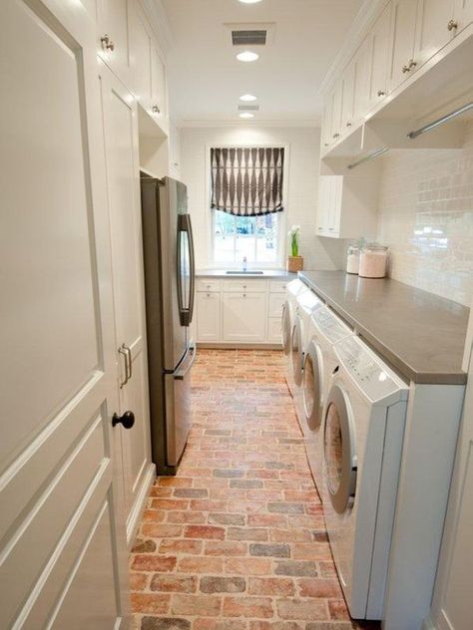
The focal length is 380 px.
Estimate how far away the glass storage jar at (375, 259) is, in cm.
328.3
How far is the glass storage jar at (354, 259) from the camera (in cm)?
363.7
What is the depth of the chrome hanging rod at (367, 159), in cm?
298.9
